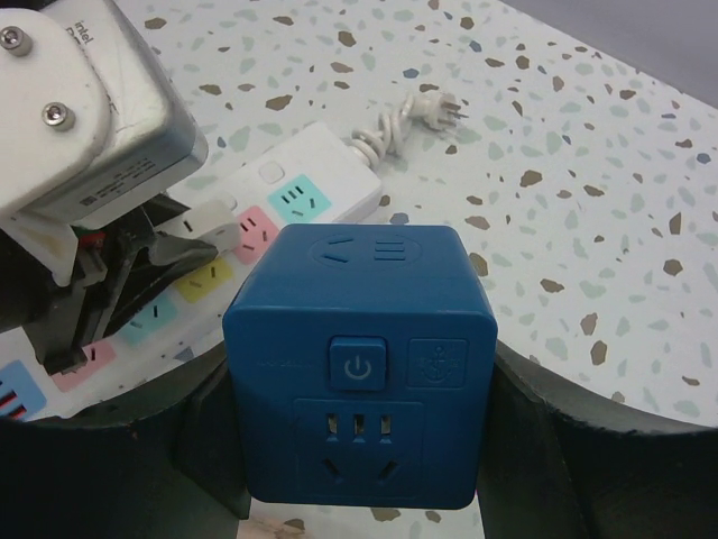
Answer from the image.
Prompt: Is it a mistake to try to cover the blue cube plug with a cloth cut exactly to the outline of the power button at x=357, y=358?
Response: Yes.

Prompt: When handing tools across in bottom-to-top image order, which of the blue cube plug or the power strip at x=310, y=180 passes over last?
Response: The power strip.

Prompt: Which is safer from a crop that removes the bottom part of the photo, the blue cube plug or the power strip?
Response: The power strip.

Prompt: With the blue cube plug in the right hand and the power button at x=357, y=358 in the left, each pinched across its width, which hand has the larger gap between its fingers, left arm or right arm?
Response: Right arm.

